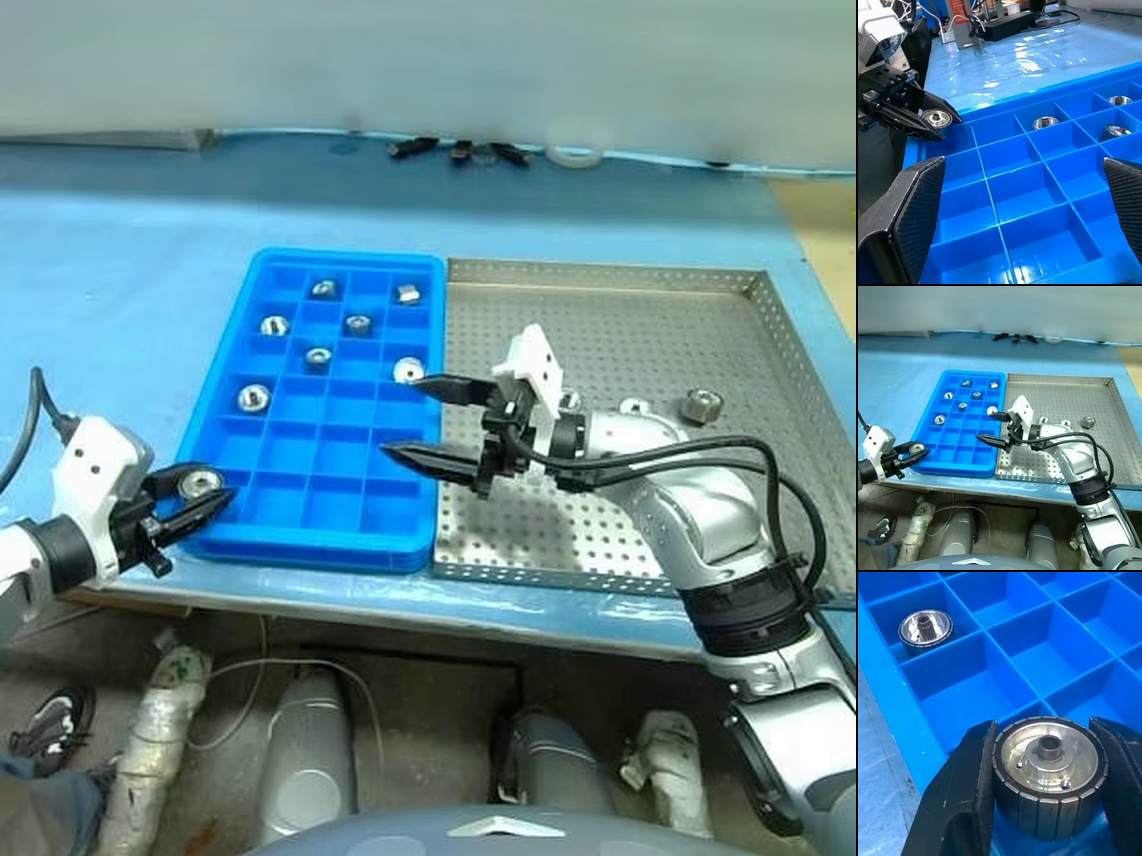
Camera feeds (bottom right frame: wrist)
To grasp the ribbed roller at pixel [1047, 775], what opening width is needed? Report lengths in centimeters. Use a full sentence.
The width of the ribbed roller at pixel [1047, 775] is 3.0 centimeters.
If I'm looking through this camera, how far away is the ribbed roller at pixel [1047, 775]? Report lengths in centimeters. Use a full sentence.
From the lens, the ribbed roller at pixel [1047, 775] is about 7.5 centimeters away.
